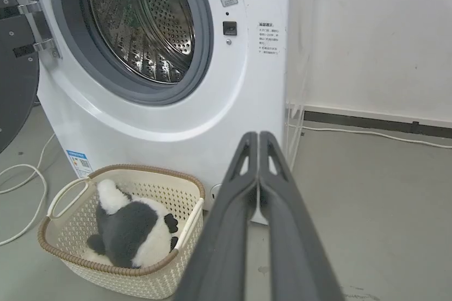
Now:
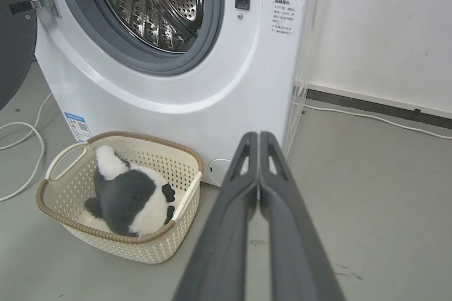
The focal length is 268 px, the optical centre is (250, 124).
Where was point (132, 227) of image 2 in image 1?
[135, 261]
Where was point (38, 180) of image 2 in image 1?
[41, 219]
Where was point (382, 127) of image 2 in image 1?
[382, 142]
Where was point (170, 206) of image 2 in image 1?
[173, 237]
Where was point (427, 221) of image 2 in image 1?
[439, 233]
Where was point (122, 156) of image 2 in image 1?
[124, 189]
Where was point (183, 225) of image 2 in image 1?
[186, 255]
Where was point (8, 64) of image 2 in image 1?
[12, 105]
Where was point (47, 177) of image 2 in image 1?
[49, 215]
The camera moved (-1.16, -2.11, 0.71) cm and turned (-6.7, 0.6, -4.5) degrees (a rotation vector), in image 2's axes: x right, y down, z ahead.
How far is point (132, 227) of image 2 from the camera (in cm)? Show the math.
Same point in image 1: (135, 261)
Lens distortion: small
Without the rotation = (135, 261) rotated by (6.7, -0.6, 4.5) degrees = (129, 215)
Parallax in y = 215 - 227 = -12 px
Pixels from centre = 215 - 124 = 91 px
Depth = (focal length * move down - pixels from centre * move ahead) / parallax = (268 * (-2.11) - 91 * 0.71) / (-12) = (-565.48 - 64.61) / (-12) = -630.09 / (-12) = 52.5 cm
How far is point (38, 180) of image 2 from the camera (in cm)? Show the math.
Same point in image 1: (41, 219)
Lens distortion: too large to triangulate
Depth by eye: about 71.3 cm
